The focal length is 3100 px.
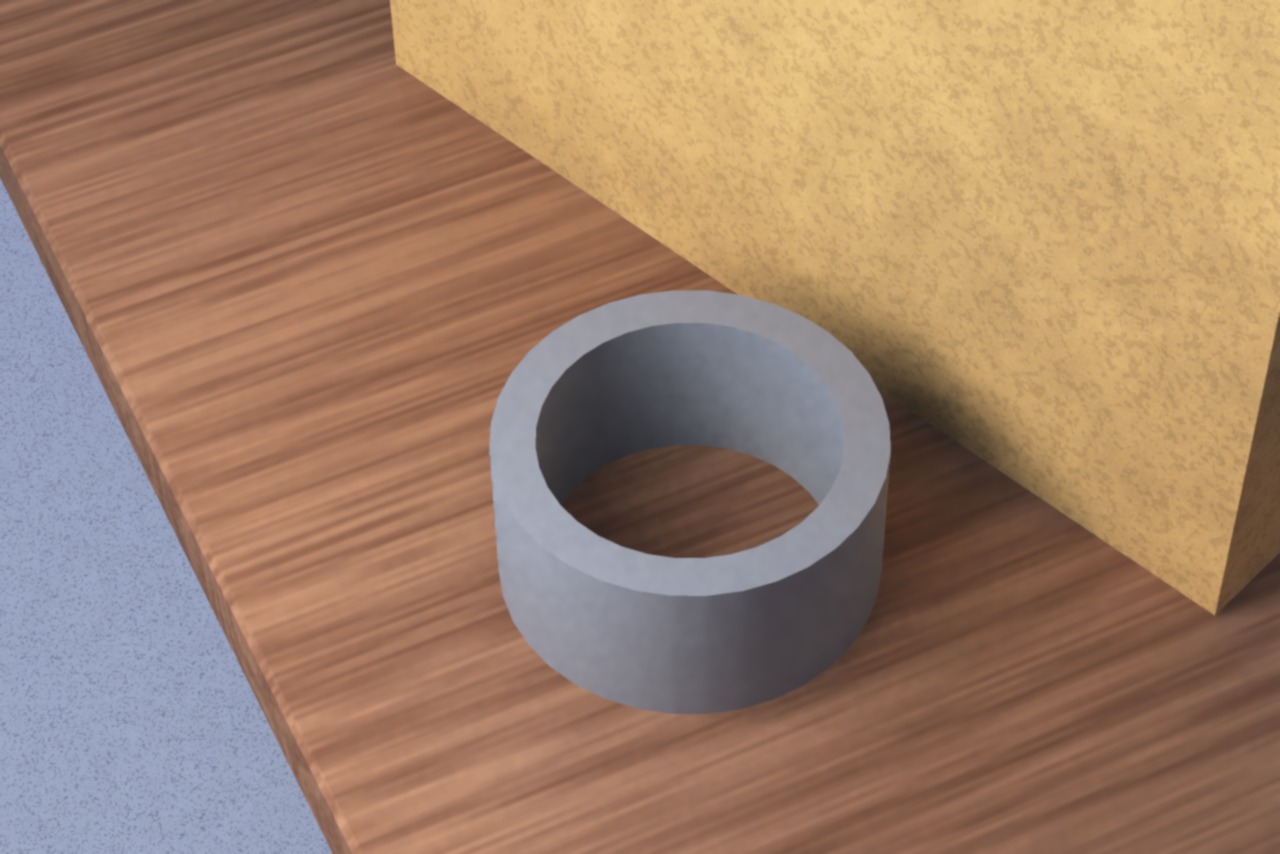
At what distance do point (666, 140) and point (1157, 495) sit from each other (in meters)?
0.168

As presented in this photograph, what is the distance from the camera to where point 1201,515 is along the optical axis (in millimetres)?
764

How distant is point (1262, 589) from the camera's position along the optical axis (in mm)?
789

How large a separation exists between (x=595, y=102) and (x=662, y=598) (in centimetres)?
17.9

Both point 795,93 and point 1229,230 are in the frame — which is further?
point 795,93

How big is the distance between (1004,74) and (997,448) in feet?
0.416

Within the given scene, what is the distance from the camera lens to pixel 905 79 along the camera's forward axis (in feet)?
2.451

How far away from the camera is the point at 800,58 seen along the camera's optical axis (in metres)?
0.773

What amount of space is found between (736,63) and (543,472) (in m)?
0.116

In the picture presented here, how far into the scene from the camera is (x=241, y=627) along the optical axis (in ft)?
2.584

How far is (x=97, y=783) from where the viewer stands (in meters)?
1.480

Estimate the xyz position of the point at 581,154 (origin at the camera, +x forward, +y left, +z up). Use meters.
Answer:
(0.874, 0.016, 0.077)

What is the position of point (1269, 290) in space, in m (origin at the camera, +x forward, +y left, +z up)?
(0.696, -0.141, 0.031)

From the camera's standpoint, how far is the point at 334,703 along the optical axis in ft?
2.525

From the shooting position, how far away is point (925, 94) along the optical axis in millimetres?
745

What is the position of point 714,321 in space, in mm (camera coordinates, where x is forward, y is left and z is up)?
(786, -19, 27)

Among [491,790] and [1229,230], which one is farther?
[491,790]

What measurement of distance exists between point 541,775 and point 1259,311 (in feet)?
0.673

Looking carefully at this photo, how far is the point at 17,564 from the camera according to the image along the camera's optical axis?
61.70 inches

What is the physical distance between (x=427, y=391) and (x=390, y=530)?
4.8 centimetres
